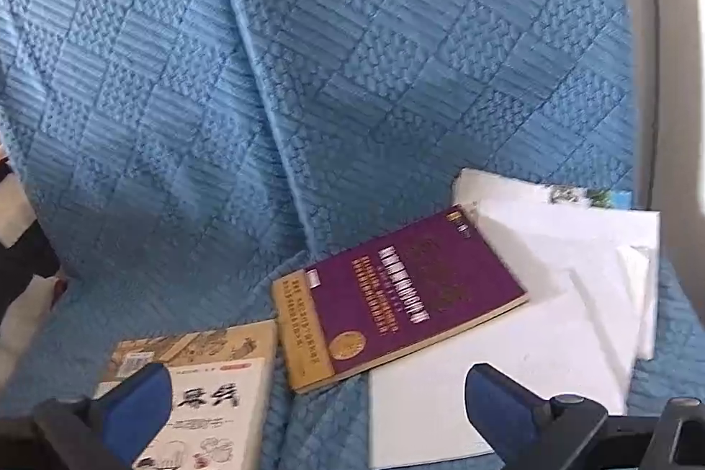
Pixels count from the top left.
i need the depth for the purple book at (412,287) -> About 48.1 cm
